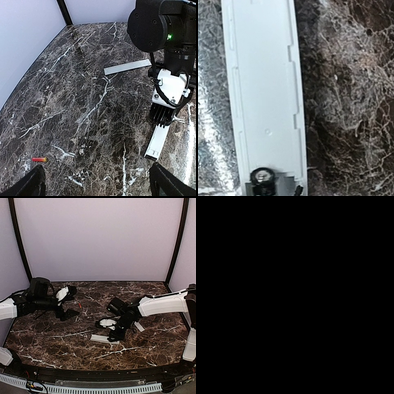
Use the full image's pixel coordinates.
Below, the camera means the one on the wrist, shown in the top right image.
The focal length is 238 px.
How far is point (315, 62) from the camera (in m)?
0.111
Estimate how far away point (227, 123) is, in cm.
11.9
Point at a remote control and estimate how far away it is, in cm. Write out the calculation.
Pixel: (260, 58)
Edges: (231, 110), (303, 103)
Size in pixels = sqrt((303 - 231)^2 + (110 - 103)^2) = 72 px
Actual size ≈ 2.8 cm
Depth = focal length * actual size / size in pixels = 238 * 2.8 / 72 = 9.3 cm
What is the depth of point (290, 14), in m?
0.088
